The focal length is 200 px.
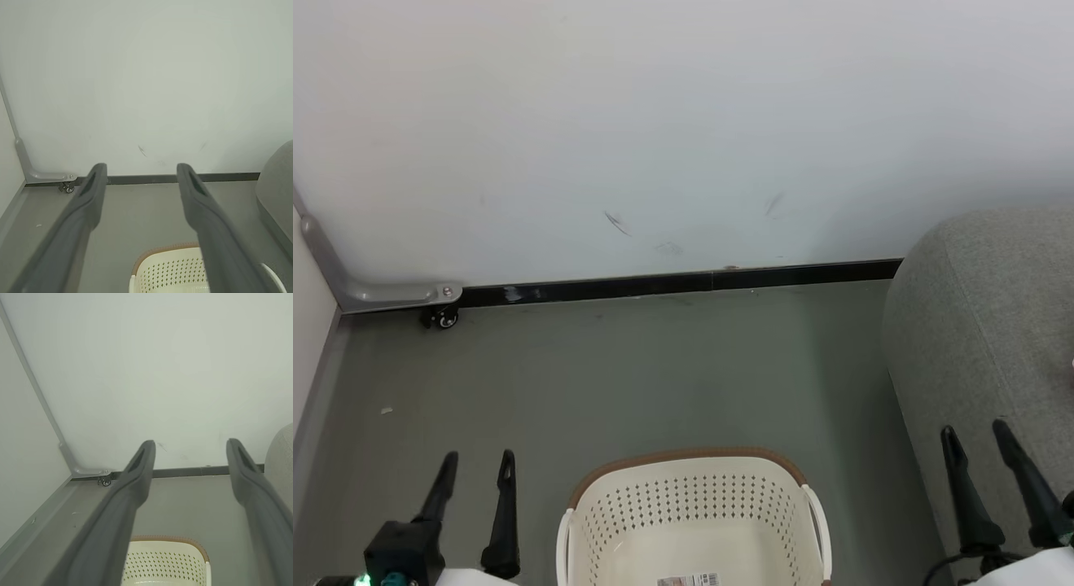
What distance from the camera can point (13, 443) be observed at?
2.885 ft

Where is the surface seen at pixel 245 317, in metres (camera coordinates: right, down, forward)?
(0.308, -0.383, 0.607)

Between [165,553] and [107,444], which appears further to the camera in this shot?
[107,444]

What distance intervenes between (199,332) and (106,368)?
0.389 metres

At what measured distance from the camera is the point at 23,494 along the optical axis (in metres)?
0.876

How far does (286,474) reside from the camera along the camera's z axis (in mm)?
373

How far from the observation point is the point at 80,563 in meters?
0.059

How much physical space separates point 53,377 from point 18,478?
0.448 meters

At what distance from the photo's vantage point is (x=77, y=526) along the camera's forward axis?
87.8 centimetres

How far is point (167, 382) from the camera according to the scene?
31.46 inches

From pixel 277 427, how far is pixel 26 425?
3.402ft

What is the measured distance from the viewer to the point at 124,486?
0.087 m

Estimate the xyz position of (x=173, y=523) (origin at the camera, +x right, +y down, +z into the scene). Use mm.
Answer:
(103, 324, 750)

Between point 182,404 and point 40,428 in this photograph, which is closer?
point 182,404

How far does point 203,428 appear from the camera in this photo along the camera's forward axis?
2.736ft

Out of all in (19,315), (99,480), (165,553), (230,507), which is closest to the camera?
(165,553)

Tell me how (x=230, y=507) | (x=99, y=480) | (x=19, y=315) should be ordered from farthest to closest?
(x=99, y=480) > (x=19, y=315) > (x=230, y=507)

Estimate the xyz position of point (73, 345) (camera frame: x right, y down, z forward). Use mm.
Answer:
(-282, -366, 867)

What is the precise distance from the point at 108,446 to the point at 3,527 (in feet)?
1.676

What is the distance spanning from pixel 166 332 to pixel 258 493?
754mm

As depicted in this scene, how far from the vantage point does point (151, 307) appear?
70.0 centimetres

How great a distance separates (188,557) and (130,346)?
2.410 feet

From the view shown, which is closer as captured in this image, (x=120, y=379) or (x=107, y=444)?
(x=120, y=379)
